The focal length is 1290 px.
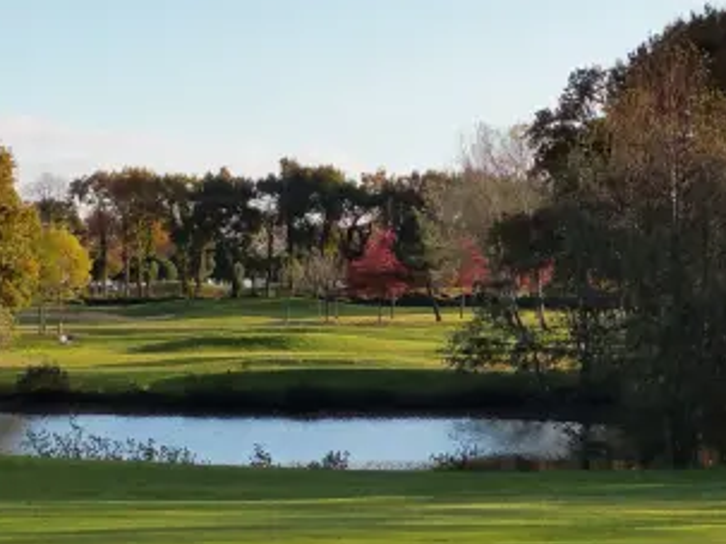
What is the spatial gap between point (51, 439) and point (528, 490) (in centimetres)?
2147

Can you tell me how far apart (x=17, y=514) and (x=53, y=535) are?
3.16 meters

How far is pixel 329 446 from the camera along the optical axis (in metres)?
40.4

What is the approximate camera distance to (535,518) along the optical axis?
18.2 metres

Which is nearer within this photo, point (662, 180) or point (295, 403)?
point (662, 180)

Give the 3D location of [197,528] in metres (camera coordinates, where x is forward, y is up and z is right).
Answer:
(16.82, -3.37, -2.18)

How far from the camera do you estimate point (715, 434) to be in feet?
112

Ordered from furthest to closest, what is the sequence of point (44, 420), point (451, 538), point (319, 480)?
point (44, 420) > point (319, 480) > point (451, 538)

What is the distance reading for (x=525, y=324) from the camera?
4310 cm

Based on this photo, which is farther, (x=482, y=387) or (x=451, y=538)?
(x=482, y=387)

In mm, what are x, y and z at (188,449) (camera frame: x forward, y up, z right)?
(38733, -5362, -5291)

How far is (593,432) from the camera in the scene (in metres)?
38.5

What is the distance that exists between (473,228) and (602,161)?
26.0m

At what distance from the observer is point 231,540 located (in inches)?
614

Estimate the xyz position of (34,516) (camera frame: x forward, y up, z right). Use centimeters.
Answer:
(1857, -356, -478)

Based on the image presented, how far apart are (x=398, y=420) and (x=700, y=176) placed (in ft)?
54.1

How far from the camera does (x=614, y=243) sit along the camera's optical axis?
34.2 metres

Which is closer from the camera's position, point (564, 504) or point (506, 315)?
point (564, 504)

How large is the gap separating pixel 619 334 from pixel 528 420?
12149 mm

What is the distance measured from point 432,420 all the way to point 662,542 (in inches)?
1238

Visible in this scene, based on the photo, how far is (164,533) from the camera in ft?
53.2

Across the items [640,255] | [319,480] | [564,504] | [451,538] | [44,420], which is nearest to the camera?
[451,538]

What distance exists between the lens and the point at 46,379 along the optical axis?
169ft
